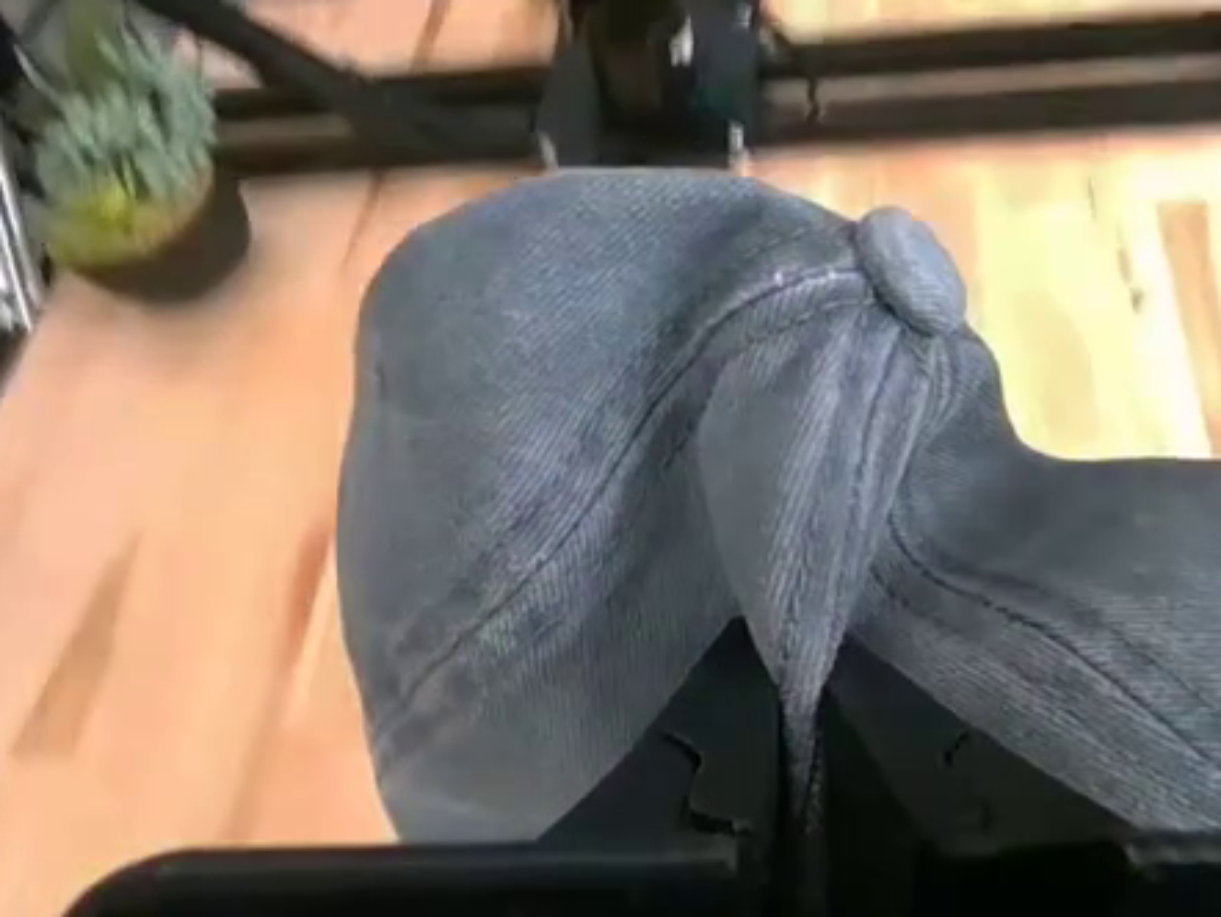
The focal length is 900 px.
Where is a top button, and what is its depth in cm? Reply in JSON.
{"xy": [907, 263], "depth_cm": 10.8}
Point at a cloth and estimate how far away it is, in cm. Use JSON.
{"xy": [680, 440], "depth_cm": 11.4}
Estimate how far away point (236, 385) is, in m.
0.478
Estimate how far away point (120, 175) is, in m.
0.443
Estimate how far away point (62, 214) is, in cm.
45.2
